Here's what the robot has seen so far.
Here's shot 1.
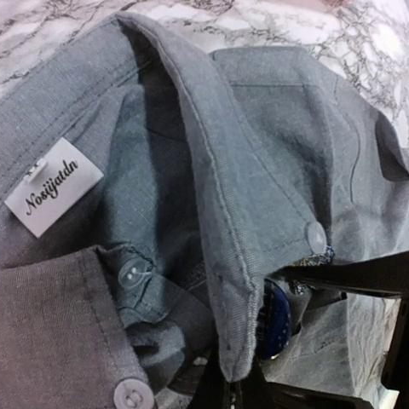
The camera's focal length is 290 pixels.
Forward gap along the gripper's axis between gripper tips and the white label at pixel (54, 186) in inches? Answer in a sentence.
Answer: Along the gripper's pointing direction, the white label at pixel (54, 186) lies ahead of the fingertips by 0.7 in.
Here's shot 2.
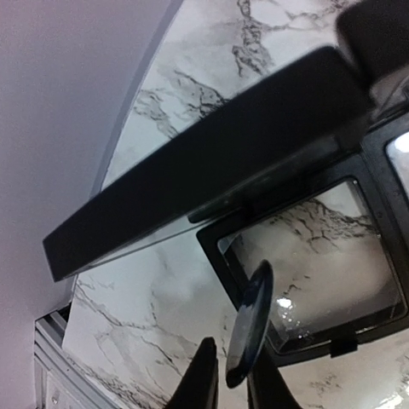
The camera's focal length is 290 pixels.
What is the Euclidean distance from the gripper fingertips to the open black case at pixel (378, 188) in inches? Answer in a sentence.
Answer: The open black case at pixel (378, 188) sits 2.9 in from the gripper's fingertips.
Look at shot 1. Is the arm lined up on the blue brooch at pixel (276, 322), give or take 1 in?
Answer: no
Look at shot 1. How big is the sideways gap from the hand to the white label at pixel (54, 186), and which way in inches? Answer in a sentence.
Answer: Lining my fingers up with the white label at pixel (54, 186) takes a sideways move of 2.4 in to the left.
